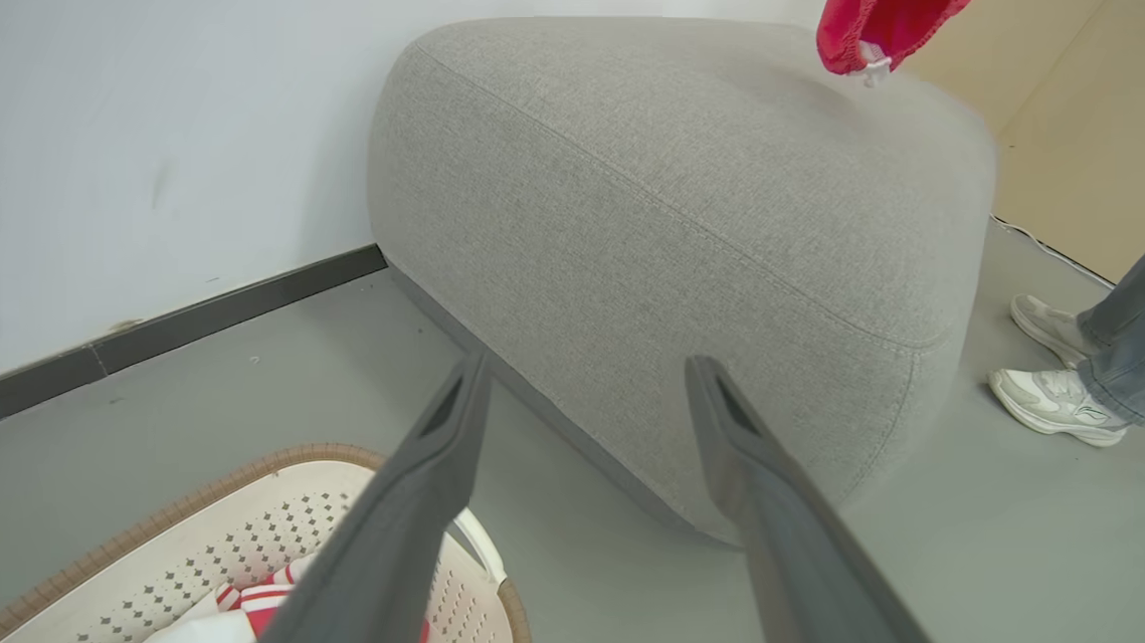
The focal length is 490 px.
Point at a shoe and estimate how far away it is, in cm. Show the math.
Location: (1046, 401)
Edge pixels: (1050, 433), (1066, 369)
Span in the image = √((1066 - 1050)² + (433 - 369)²) = 66 px
Real span ≈ 10.9 cm
Distance from the camera = focal length · real span / span in the image = 490 · 10.9 / 66 = 80.9 cm
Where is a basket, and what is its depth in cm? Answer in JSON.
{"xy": [260, 516], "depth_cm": 31.0}
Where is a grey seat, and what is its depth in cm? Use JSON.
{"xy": [658, 197], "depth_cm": 32.7}
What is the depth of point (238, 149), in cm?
43.2
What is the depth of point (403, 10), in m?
0.46
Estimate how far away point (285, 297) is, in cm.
56.4
